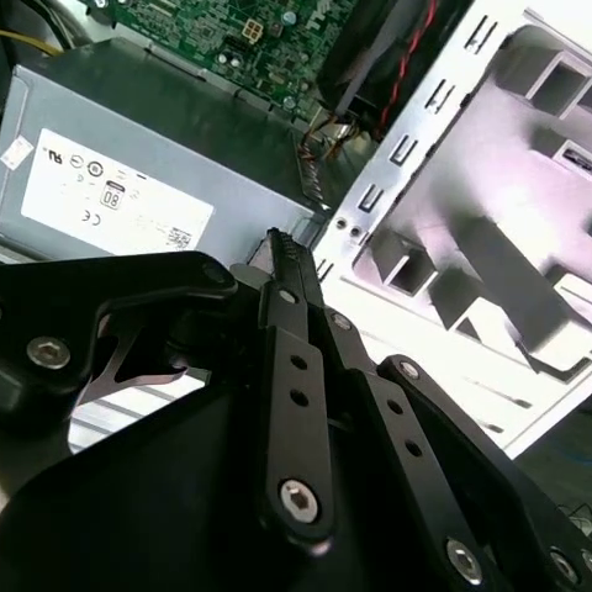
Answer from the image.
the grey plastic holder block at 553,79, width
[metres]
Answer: 0.050 m
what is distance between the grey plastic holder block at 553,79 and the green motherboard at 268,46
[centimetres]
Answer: 17.9 cm
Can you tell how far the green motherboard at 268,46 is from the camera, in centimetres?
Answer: 30.8 cm
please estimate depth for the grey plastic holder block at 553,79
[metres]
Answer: 0.301 m
